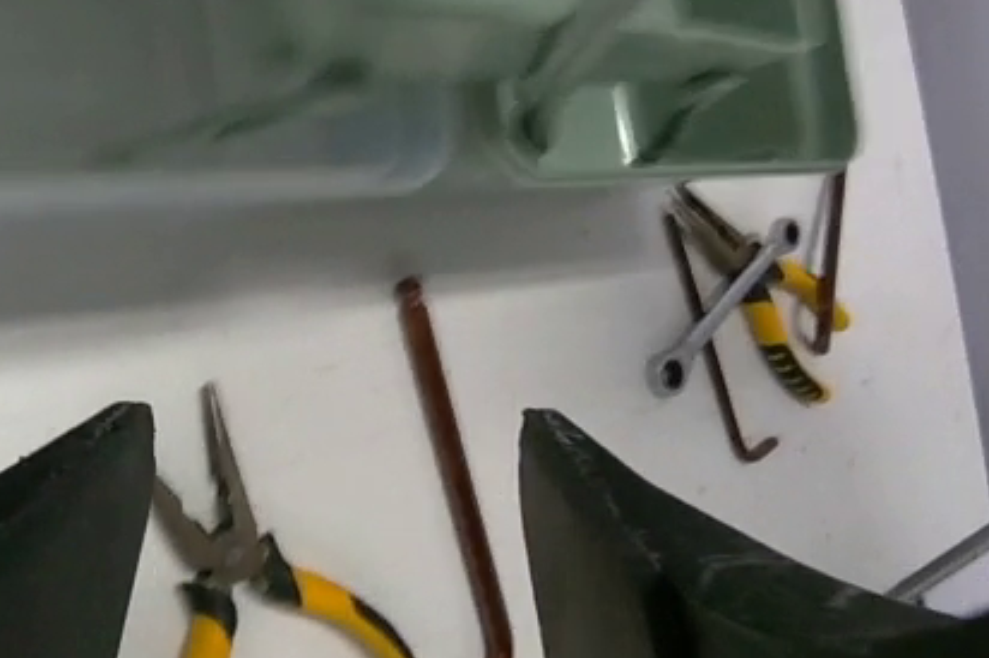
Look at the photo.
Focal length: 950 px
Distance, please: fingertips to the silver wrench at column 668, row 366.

Distance is 14.4 inches.

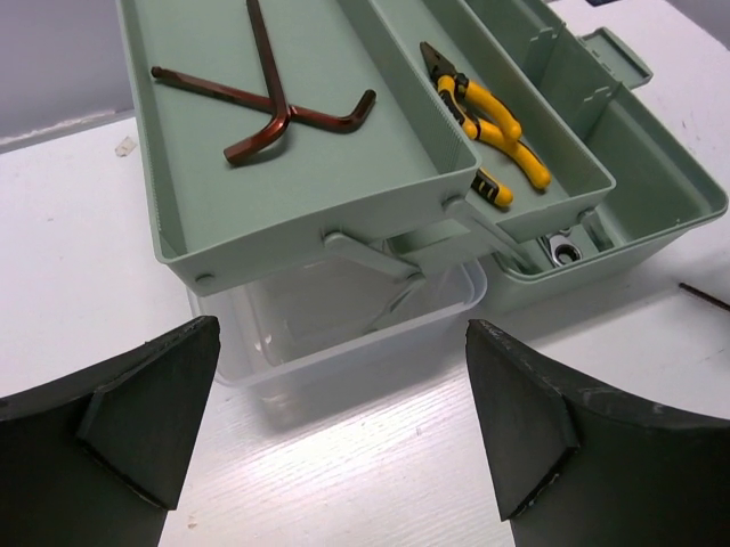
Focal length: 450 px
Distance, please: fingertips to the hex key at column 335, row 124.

Distance is 7.3 inches.

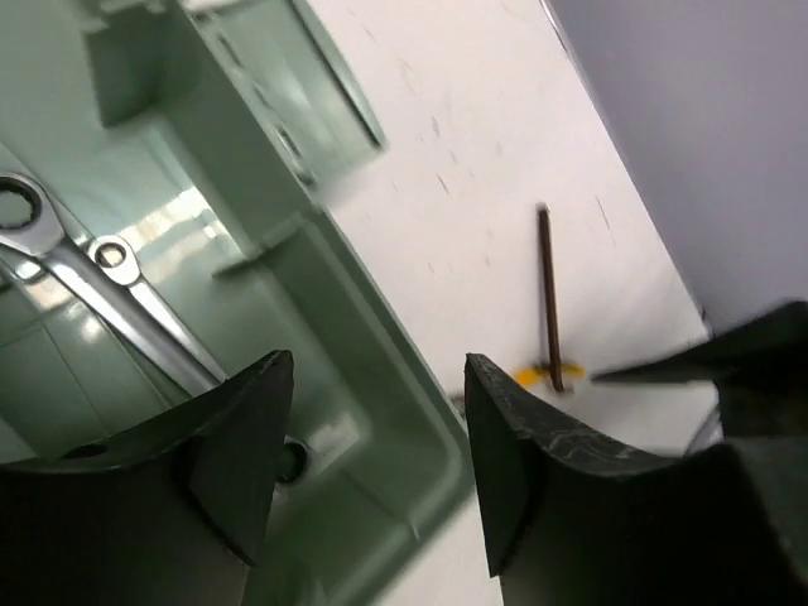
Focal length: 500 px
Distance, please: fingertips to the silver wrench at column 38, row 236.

Distance is 8.4 inches.

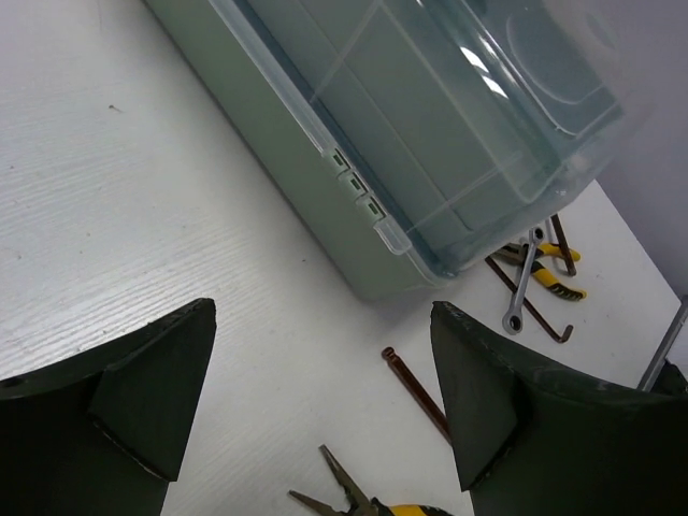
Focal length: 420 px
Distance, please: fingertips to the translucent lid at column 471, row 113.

Distance is 5.7 inches.

